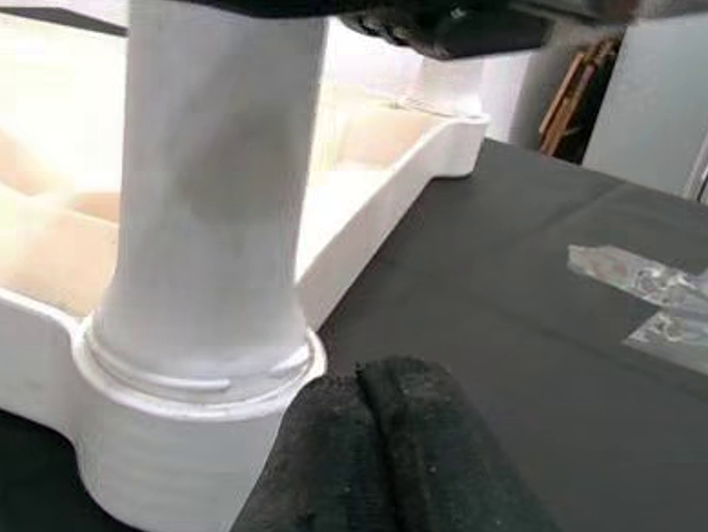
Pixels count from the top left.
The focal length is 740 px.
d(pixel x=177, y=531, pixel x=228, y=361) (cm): 5
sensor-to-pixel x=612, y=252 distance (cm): 44
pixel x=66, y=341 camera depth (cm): 19
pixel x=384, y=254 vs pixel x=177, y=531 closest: pixel x=177, y=531
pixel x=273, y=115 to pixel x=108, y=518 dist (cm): 11
